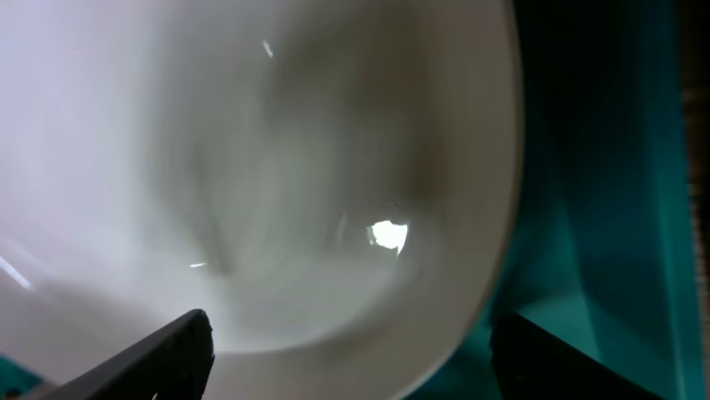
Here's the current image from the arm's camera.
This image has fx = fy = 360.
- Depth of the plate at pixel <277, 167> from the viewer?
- about 99 millimetres
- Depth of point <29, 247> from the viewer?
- about 131 millimetres
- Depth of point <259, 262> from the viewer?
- about 115 millimetres
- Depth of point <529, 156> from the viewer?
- about 83 millimetres
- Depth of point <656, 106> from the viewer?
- about 74 millimetres
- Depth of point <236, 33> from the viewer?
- about 85 millimetres
